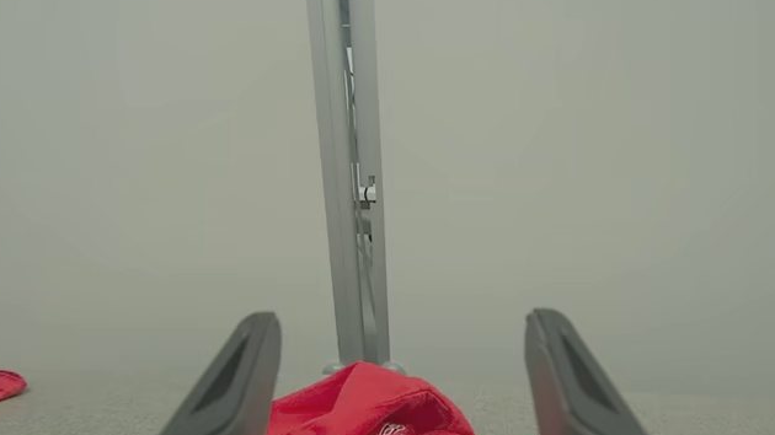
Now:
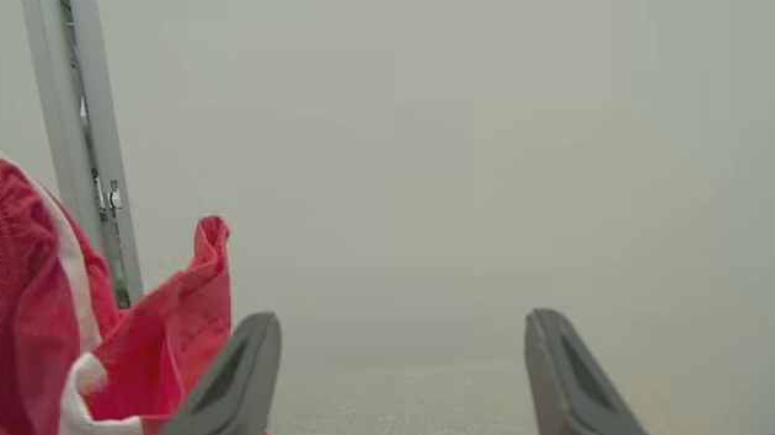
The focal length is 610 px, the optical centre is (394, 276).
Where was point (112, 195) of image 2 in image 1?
[369, 189]
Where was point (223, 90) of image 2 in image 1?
[485, 88]
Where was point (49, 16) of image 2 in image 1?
[330, 19]
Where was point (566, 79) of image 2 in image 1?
out of view
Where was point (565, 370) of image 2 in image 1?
on the gripper
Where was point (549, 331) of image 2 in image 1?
on the gripper
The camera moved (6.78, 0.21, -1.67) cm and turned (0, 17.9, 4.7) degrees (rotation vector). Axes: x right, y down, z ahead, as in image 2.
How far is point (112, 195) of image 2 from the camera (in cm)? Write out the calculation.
In image 1: (369, 189)
Lens distortion: small
With the camera's turn undone = (369, 189) rotated by (0, -17.9, -4.7) degrees = (161, 194)
Parallax in x = 161 - 112 = 49 px
Pixels from centre = 161 - 394 = -233 px
Depth = (focal length * move right - pixels from centre * move ahead) / parallax = (610 * 6.78 - (-233) * (-1.67)) / 49 = (4135.8 - 389.11) / 49 = 3746.69 / 49 = 76.5 cm
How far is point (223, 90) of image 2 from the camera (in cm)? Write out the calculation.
In image 1: (485, 88)
Lens distortion: small
With the camera's turn undone = (485, 88) rotated by (0, -17.9, -4.7) degrees = (277, 88)
Parallax in x = 277 - 223 = 54 px
Pixels from centre = 277 - 394 = -117 px
Depth = (focal length * move right - pixels from centre * move ahead) / parallax = (610 * 6.78 - (-117) * (-1.67)) / 54 = (4135.8 - 195.39) / 54 = 3940.41 / 54 = 73.0 cm
